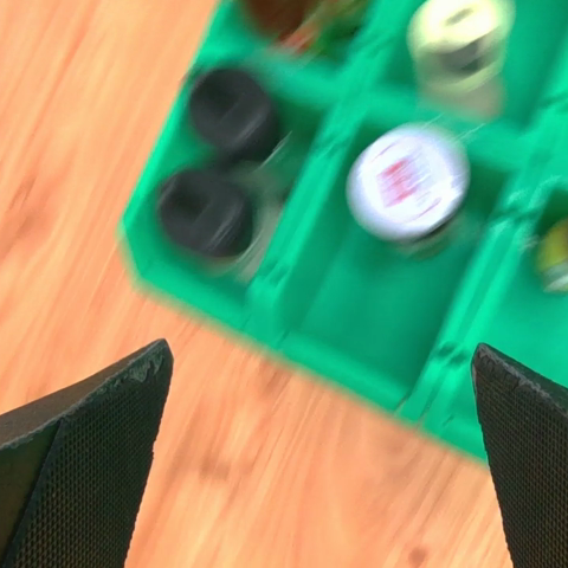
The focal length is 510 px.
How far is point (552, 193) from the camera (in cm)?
29.6
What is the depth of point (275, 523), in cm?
39.0
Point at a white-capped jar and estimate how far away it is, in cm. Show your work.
Location: (408, 180)
Endpoints: (380, 238), (435, 128)
Size in the image = sqrt((435 - 380)^2 + (238 - 128)^2) = 123 px
Physical size: about 6.9 cm
Distance = focal length * physical size / size in the image = 510 * 6.9 / 123 = 28.6 cm
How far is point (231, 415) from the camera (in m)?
0.407
